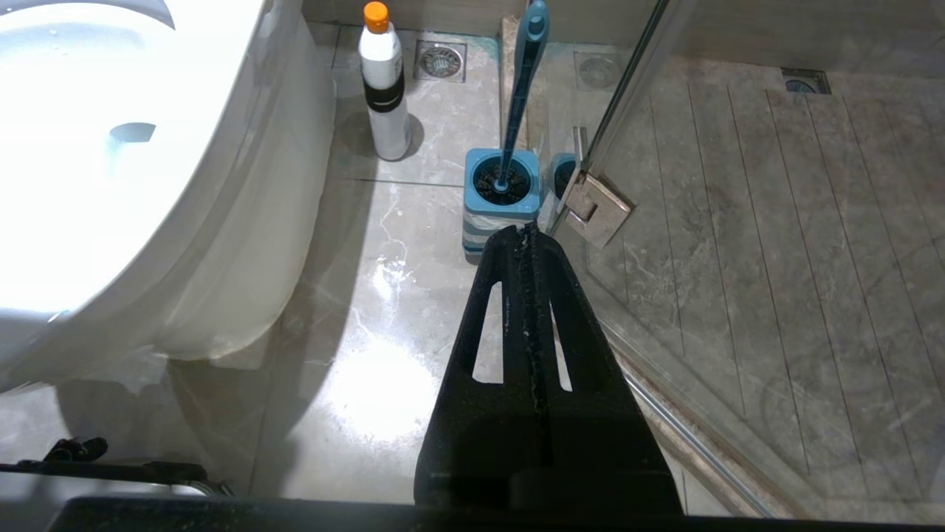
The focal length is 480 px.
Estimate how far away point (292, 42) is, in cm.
52.6
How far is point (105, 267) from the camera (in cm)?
31.7
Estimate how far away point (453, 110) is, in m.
0.882
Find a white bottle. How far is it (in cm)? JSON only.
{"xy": [379, 45], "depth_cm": 63.4}
